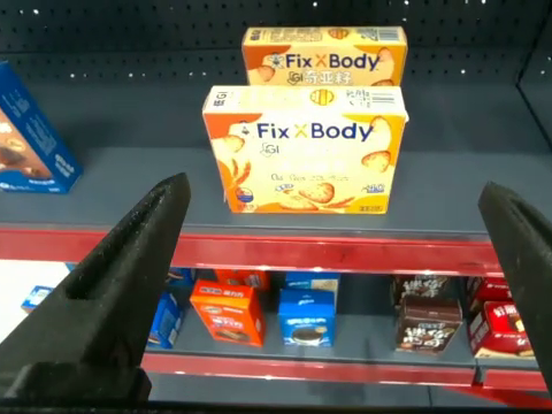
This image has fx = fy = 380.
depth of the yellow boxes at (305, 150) 354 mm
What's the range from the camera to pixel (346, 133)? 335 mm
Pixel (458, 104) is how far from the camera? 543 mm
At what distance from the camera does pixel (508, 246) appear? 105 mm
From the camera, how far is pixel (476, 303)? 697 mm
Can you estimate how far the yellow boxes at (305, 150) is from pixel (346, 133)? 41 mm
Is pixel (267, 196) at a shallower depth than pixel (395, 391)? yes
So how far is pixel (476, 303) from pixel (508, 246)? 688 mm
